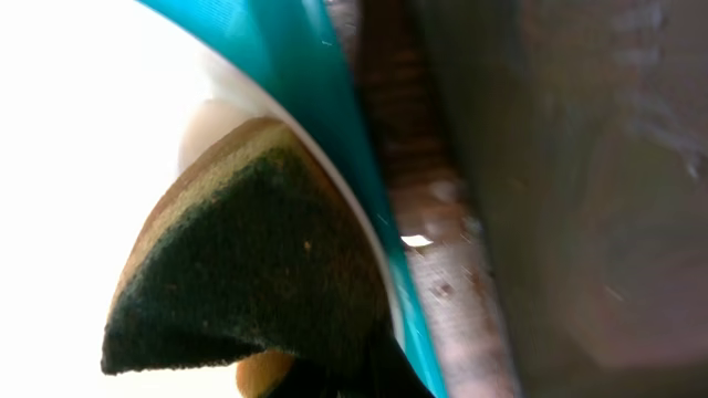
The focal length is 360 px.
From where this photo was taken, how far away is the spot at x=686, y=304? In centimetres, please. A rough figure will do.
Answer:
The spot at x=686, y=304 sits about 12 centimetres away.
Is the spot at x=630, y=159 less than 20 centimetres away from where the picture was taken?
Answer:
yes
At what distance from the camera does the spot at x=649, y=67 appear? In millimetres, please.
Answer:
Its depth is about 91 millimetres.
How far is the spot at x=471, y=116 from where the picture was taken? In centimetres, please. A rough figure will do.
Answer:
9 centimetres, roughly.
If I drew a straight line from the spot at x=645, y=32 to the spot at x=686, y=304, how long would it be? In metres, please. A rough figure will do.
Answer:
It comes to 0.09 metres.
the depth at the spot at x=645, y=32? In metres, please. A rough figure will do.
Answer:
It's about 0.09 metres away.
